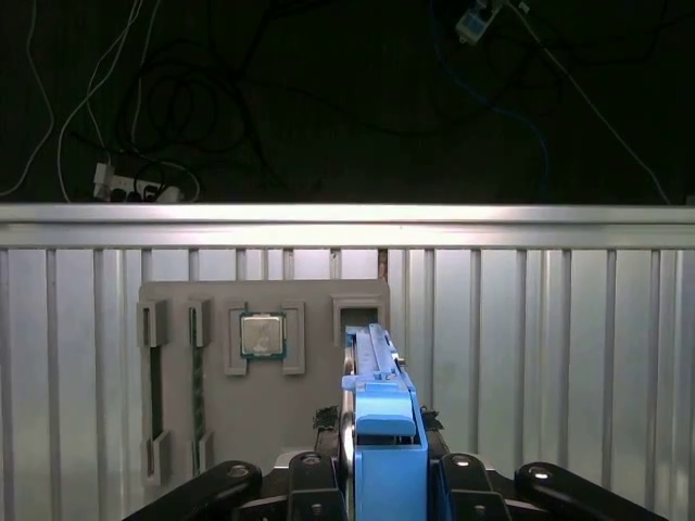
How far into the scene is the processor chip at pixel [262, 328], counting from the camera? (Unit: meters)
0.341

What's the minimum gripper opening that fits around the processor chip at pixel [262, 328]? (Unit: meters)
0.035

